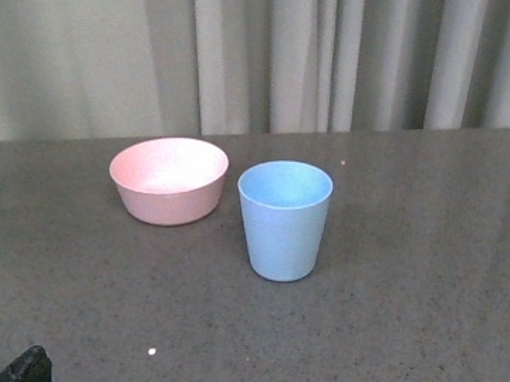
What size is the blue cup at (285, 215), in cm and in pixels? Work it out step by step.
Actual size ≈ 10.5 cm
Endpoints: (285, 161), (285, 280)
Apparent size = 280 - 161 = 119 px
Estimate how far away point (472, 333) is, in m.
0.436
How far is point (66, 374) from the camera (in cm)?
40.5
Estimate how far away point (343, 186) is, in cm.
62.6
